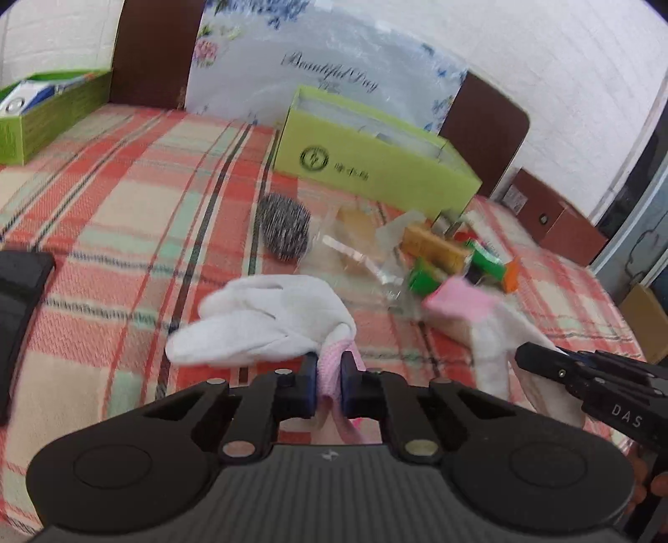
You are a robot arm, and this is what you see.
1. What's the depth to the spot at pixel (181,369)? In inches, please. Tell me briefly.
Measured from the camera, the spot at pixel (181,369) is 6.7 inches away.
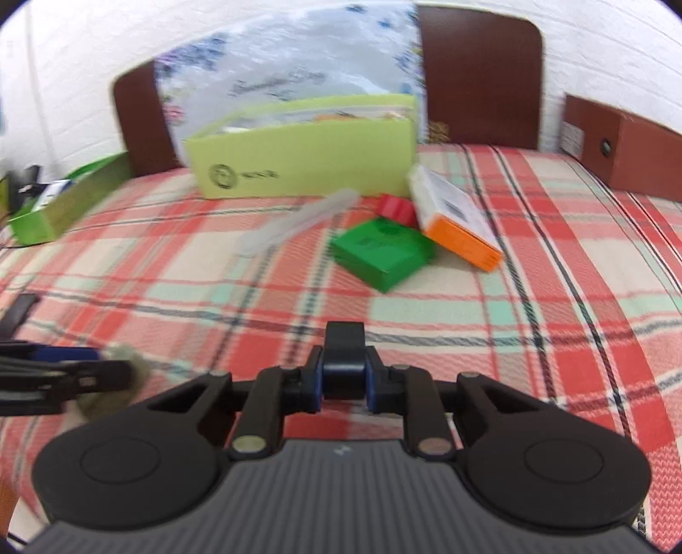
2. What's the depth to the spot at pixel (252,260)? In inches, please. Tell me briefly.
Measured from the camera, the spot at pixel (252,260) is 10.6 inches away.
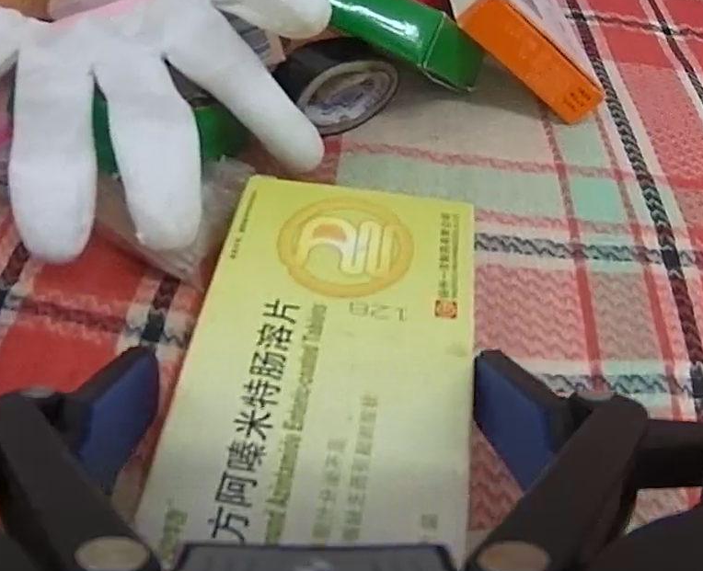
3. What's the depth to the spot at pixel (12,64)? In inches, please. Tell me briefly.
Measured from the camera, the spot at pixel (12,64) is 7.7 inches away.
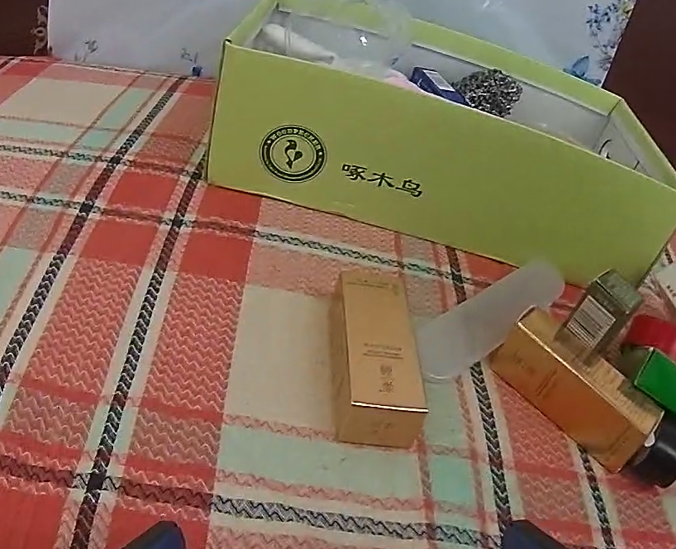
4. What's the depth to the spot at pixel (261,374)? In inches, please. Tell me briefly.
Measured from the camera, the spot at pixel (261,374) is 9.7 inches away.
